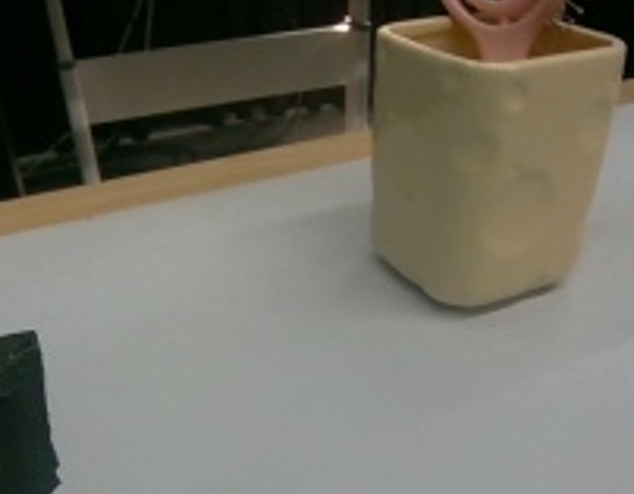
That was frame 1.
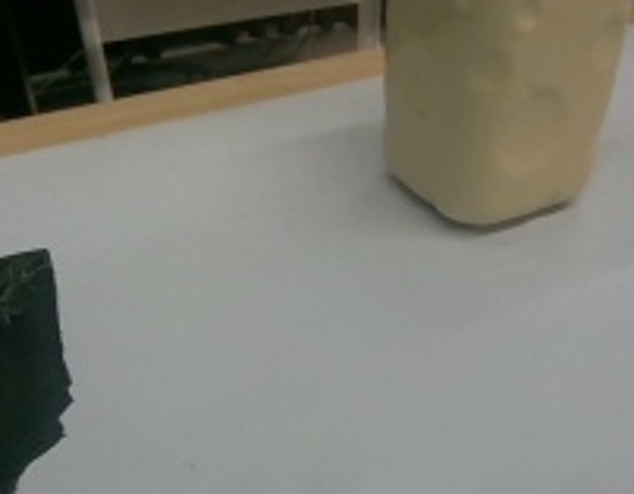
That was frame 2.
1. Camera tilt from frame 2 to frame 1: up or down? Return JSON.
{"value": "up"}
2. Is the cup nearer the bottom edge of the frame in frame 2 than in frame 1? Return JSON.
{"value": "no"}
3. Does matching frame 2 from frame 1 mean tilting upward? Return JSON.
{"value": "no"}
